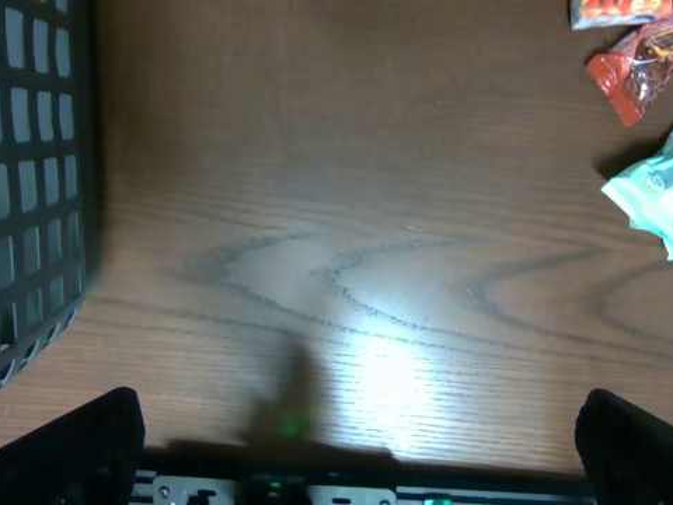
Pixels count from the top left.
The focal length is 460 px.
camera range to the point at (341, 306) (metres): 0.36
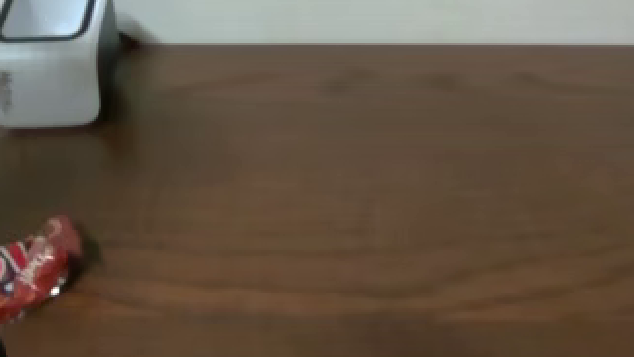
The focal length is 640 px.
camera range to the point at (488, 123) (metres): 0.47
